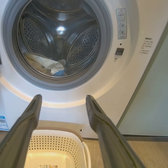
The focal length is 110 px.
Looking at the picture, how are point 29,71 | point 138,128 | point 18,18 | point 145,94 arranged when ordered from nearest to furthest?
1. point 18,18
2. point 29,71
3. point 145,94
4. point 138,128

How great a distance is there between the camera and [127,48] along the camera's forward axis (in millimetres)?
369

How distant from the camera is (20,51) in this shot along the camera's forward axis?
0.37 metres

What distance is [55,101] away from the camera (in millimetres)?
469

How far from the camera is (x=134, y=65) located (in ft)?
1.27

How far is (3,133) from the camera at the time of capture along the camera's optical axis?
567mm

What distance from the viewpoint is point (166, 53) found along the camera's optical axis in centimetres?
37.8

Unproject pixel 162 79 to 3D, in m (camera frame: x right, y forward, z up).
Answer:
(0.263, 0.434, 0.016)

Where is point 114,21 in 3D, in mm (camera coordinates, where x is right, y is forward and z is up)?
(81, 322, 169)

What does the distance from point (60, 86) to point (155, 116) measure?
433mm

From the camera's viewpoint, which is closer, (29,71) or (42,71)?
(29,71)

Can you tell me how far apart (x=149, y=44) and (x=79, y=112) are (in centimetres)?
34.0

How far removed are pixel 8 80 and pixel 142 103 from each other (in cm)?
52.2

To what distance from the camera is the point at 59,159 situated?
1.693ft

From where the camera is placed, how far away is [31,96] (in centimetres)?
44.0

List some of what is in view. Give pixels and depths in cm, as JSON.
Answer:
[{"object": "basket", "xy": [54, 142], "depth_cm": 51.5}, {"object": "clothes", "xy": [47, 66], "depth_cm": 55.1}]

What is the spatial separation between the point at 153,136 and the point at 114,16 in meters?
0.65

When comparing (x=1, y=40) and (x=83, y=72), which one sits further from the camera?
(x=83, y=72)
